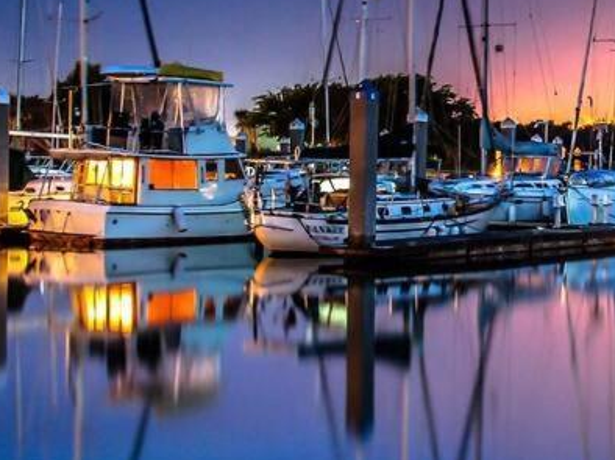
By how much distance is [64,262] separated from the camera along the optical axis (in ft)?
90.3

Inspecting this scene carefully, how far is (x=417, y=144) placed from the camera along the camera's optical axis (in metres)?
28.1

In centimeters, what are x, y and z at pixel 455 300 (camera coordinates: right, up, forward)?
(260, -124, 2171)

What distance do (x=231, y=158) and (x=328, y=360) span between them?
689 inches

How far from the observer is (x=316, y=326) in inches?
718

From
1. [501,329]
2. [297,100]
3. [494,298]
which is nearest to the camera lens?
[501,329]

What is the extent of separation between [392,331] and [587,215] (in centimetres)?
2183

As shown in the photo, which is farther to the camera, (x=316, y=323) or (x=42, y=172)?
(x=42, y=172)

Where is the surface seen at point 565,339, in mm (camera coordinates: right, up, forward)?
(3730, -1585, 17710)

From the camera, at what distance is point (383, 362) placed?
15.5 m

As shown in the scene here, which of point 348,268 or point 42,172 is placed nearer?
point 348,268

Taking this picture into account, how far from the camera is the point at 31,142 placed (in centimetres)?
5680

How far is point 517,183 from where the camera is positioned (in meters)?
38.2

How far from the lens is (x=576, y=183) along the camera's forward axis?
3850cm

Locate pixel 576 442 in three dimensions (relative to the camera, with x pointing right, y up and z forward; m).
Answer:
(2.50, -1.97, 11.41)

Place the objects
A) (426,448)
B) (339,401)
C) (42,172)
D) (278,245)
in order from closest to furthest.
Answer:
1. (426,448)
2. (339,401)
3. (278,245)
4. (42,172)

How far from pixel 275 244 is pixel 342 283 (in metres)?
4.30

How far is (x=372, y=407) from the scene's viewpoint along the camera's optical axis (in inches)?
507

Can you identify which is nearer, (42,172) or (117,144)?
(117,144)

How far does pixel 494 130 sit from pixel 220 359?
42294 mm

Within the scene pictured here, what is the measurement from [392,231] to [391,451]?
51.5ft

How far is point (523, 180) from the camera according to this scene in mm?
38636

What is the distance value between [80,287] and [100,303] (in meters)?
2.29
